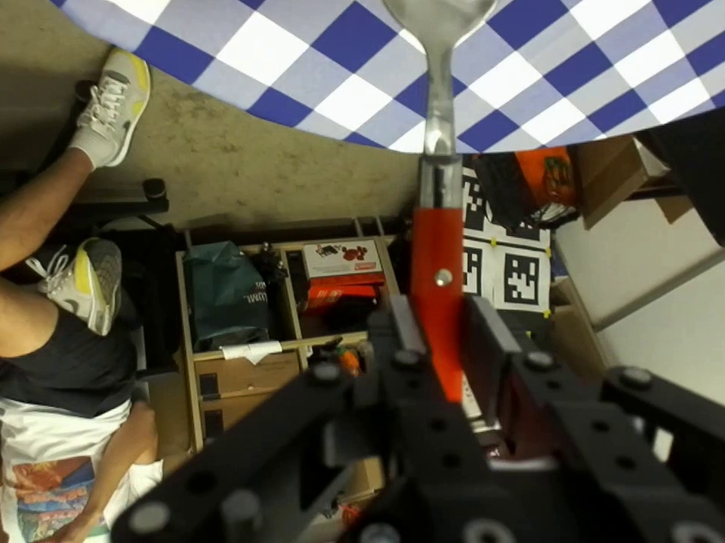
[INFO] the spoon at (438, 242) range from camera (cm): 16.1
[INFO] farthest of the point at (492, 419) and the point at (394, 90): point at (394, 90)
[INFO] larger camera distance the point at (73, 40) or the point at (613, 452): point at (73, 40)
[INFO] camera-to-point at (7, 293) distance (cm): 94.9
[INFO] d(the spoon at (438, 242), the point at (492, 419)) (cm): 5.2
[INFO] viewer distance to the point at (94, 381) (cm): 117.1
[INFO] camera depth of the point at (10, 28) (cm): 105.1
